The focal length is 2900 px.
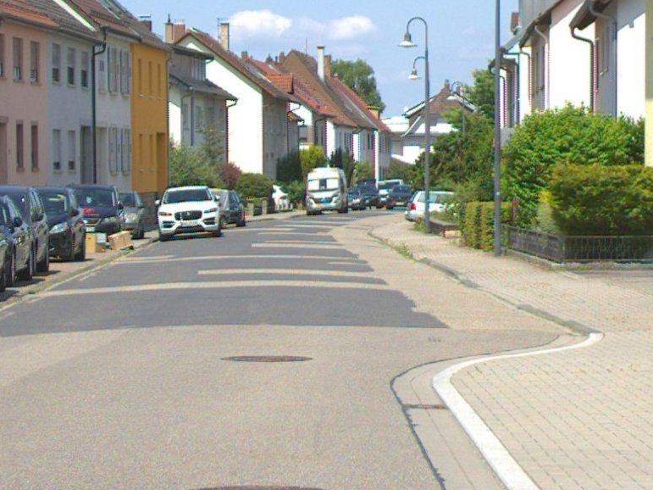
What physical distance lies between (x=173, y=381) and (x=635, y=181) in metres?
30.3

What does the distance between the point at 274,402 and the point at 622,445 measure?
4.41 meters

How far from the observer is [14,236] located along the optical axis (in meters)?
41.5

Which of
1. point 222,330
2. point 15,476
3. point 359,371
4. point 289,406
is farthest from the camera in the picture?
point 222,330

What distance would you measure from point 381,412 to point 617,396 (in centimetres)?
195

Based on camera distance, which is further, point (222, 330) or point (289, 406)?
point (222, 330)

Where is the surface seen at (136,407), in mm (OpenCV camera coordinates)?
(-1322, 1124, 20261)

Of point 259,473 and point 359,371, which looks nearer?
point 259,473

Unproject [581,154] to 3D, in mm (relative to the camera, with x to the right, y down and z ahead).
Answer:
(5464, -1924, 62134)

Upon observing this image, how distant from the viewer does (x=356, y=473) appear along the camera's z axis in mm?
15715

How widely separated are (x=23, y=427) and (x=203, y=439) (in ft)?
4.57

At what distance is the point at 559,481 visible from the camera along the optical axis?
15199 millimetres

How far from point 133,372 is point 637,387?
4.48 metres

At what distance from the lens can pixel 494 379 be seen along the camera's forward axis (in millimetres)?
22810

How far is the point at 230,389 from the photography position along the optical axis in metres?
22.0

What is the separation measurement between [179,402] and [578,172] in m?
41.8

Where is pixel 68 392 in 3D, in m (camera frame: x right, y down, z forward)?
(-1.94, 1.10, 21.82)

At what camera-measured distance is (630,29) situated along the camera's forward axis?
76.8 m

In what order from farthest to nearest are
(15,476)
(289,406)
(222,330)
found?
1. (222,330)
2. (289,406)
3. (15,476)

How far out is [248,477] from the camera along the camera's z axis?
1540cm

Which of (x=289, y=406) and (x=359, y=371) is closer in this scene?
(x=289, y=406)

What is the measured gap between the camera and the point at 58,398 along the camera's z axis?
2095cm

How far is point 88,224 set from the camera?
62.5 m
